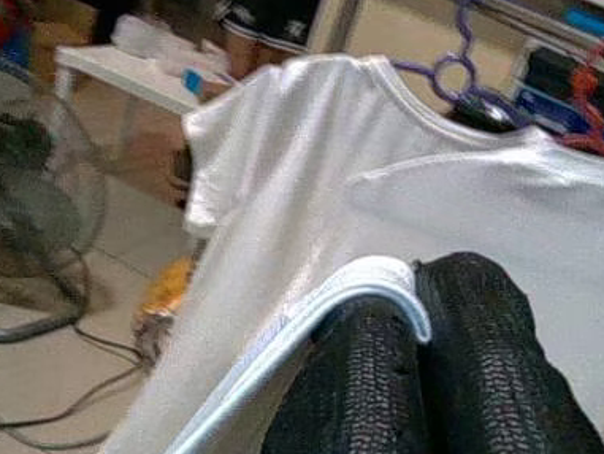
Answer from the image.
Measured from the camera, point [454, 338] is 7.4 centimetres away.
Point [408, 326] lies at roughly 7.9 centimetres from the camera.
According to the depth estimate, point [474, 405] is 6.4 centimetres from the camera.
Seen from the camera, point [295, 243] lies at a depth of 63.0 centimetres.
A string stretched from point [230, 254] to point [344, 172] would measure 14.5 centimetres.
